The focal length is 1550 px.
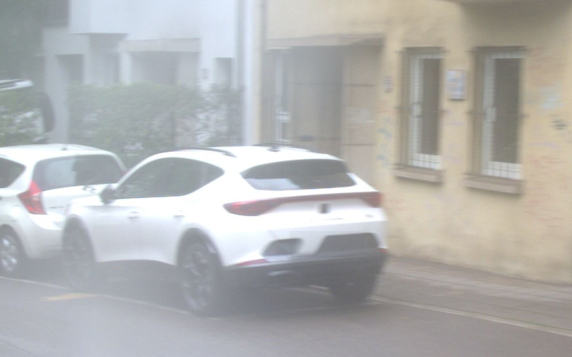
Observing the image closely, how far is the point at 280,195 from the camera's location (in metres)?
13.6

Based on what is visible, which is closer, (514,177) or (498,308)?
(498,308)

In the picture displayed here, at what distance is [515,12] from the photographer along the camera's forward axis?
15.9 m

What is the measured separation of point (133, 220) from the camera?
15290mm

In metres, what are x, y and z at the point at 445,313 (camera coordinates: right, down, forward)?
(1.43, 1.20, 13.90)

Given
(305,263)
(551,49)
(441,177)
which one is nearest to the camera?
(305,263)

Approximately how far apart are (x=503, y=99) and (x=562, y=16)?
1.54 m

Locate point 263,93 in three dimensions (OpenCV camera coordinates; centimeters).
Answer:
(-32, -121, 2204)

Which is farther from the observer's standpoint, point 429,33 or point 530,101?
point 530,101

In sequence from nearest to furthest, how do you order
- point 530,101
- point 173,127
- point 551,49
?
point 551,49
point 530,101
point 173,127

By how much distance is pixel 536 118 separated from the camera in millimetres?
15472

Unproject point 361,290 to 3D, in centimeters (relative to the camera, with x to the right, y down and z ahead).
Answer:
(68, 101, 1404)

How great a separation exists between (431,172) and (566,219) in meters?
2.96

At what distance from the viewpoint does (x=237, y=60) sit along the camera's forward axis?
23.5 m

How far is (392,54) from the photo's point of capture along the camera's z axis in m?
18.5

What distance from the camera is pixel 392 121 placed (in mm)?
18526

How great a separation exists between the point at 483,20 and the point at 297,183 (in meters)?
3.89

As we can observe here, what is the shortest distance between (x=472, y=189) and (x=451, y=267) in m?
0.90

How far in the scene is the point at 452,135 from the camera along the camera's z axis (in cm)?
1701

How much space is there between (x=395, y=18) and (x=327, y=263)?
557 cm

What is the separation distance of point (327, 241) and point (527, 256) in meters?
2.95

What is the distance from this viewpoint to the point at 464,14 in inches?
663
